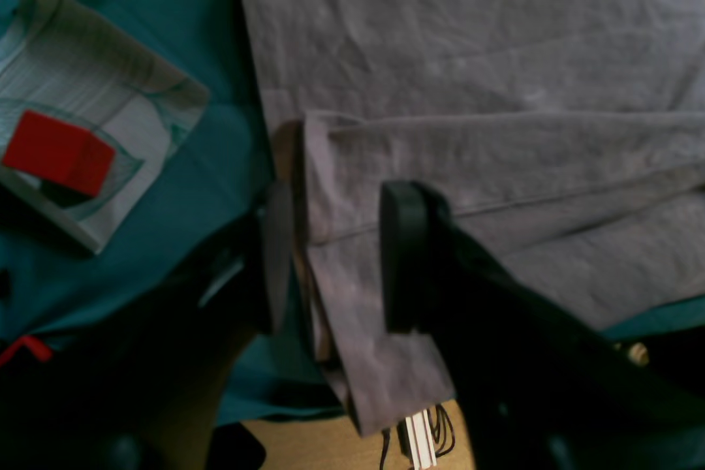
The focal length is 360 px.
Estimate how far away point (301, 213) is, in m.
0.203
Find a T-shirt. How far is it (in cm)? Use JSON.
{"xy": [510, 98], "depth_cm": 22.8}
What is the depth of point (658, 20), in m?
0.244
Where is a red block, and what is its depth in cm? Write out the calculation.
Pixel: (61, 153)
Edge pixels: (50, 181), (71, 124)
Size in the image = sqrt((71 - 50)^2 + (181 - 124)^2) = 61 px
True size ≈ 3.0 cm
Depth = focal length * true size / size in the image = 360 * 3.0 / 61 = 17.7 cm
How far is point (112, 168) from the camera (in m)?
0.199
